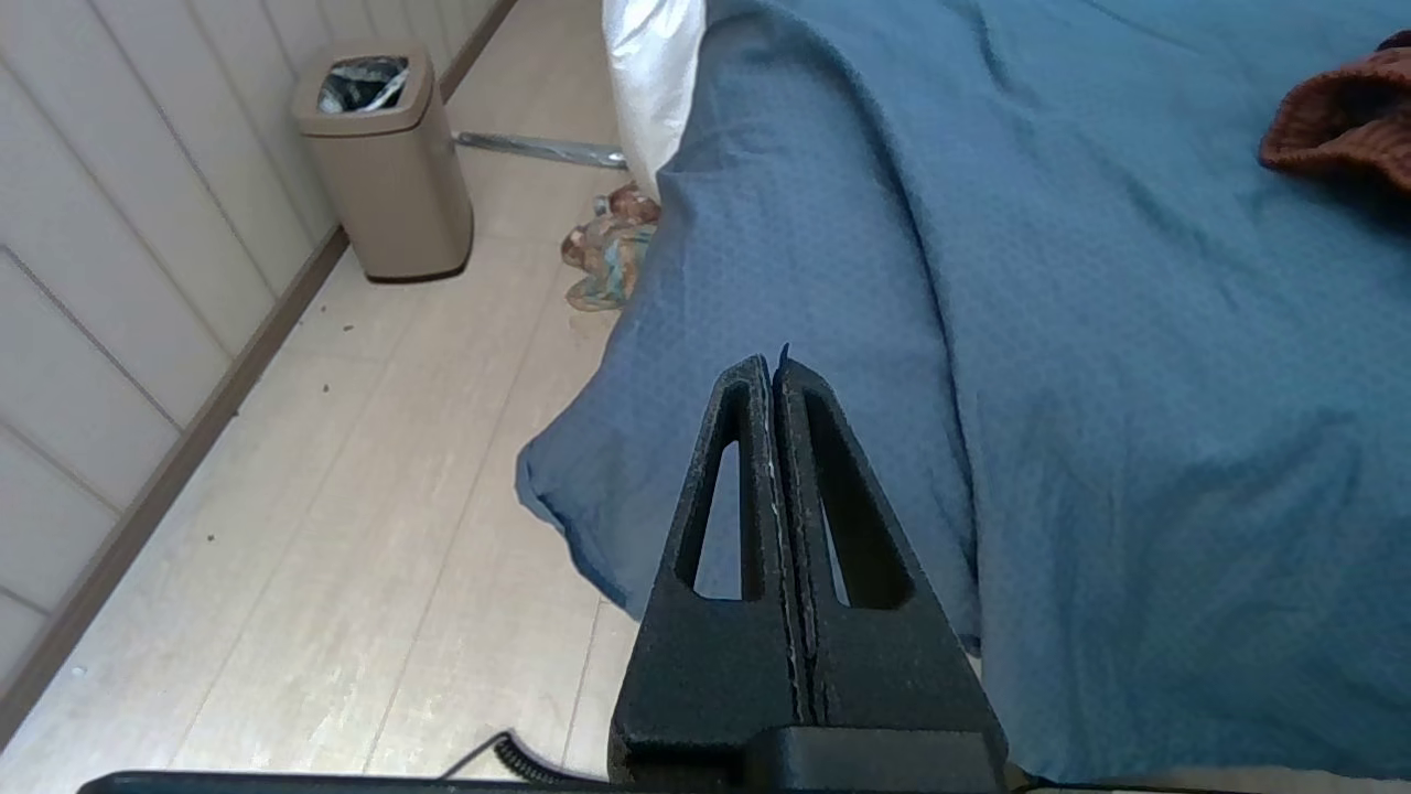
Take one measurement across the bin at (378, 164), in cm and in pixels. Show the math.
True size ≈ 20.2 cm
Edge pixels: (324, 182), (453, 140)
Size in the image = sqrt((453 - 324)^2 + (182 - 140)^2) = 136 px
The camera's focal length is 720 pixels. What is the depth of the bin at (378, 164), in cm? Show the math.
Depth = focal length * true size / size in the image = 720 * 20.2 / 136 = 106.9 cm
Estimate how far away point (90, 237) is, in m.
0.824
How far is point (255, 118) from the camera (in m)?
1.006
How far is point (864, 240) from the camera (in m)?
0.351
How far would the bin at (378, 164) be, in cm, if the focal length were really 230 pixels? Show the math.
Depth = focal length * true size / size in the image = 230 * 20.2 / 136 = 34.2 cm
